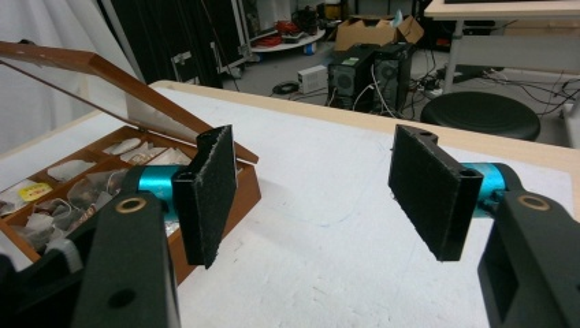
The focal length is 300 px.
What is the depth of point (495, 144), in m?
0.41
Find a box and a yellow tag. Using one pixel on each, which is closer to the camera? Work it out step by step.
Box: at (365, 29), depth ≈ 241.1 cm
Yellow tag: at (30, 193), depth ≈ 34.3 cm
Depths: 34.3 < 241.1
Closer: yellow tag
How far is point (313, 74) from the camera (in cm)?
210.8
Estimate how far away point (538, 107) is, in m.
1.67
